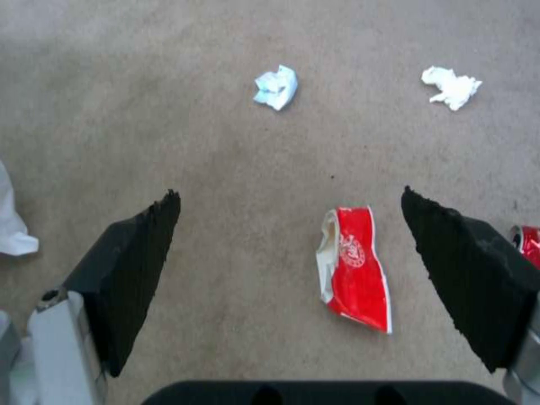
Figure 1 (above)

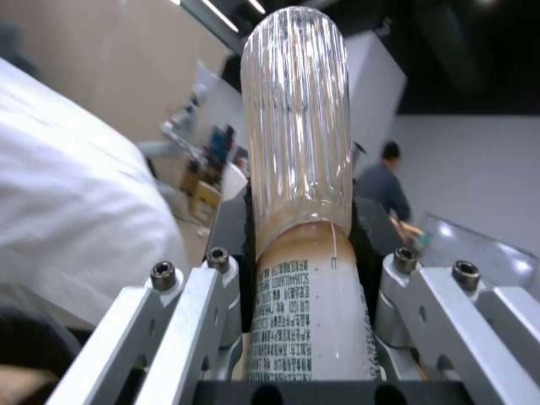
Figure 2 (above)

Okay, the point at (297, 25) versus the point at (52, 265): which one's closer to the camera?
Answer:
the point at (297, 25)
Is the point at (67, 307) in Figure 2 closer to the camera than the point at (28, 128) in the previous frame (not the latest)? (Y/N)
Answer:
Y
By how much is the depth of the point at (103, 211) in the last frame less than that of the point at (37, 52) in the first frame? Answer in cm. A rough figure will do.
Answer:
31 cm
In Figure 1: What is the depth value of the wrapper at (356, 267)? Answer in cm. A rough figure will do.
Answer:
approximately 39 cm
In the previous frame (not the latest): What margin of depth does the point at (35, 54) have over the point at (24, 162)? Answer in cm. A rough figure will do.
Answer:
approximately 23 cm
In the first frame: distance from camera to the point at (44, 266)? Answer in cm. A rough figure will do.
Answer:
approximately 46 cm
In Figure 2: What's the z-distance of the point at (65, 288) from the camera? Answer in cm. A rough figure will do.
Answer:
approximately 47 cm
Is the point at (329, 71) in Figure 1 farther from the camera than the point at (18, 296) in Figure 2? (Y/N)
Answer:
Y
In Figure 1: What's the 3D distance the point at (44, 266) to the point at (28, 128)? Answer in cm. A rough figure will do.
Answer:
approximately 34 cm
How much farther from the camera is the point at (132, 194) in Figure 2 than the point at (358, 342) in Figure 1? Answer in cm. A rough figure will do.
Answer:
21 cm
